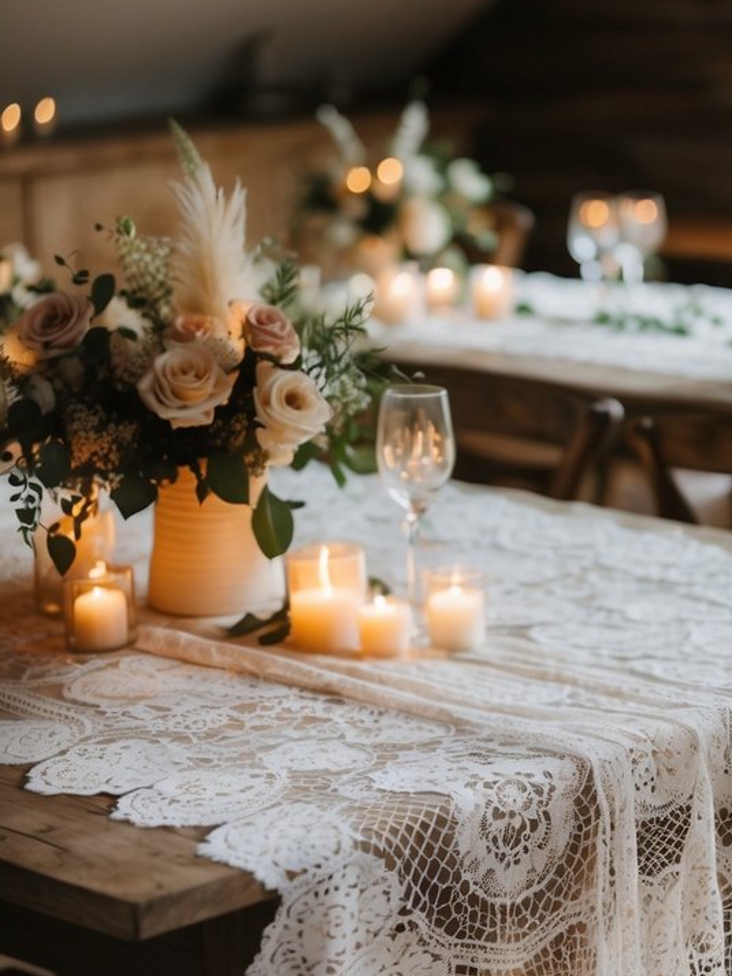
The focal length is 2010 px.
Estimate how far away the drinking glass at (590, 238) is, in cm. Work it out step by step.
Edges: (595, 195), (593, 282)
Physical span ~ 16.6 cm
Span in pixels = sqrt((595 - 593)**2 + (282 - 195)**2) = 87 px
Distance from the camera = focal length * physical span / span in pixels = 2010 * 16.6 / 87 = 383.5 cm
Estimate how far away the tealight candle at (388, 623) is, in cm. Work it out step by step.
Edges: (385, 595), (385, 658)
Physical span ~ 5.6 cm
Span in pixels = 658 - 595 = 63 px
Distance from the camera = focal length * physical span / span in pixels = 2010 * 5.6 / 63 = 178.7 cm
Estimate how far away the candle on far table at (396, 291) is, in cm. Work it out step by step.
Edges: (400, 265), (400, 324)
Physical span ~ 11.6 cm
Span in pixels = 324 - 265 = 59 px
Distance from the camera = focal length * physical span / span in pixels = 2010 * 11.6 / 59 = 395.2 cm
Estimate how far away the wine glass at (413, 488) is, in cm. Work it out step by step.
Edges: (415, 383), (415, 604)
Physical span ~ 20.7 cm
Span in pixels = 604 - 383 = 221 px
Distance from the camera = focal length * physical span / span in pixels = 2010 * 20.7 / 221 = 188.3 cm
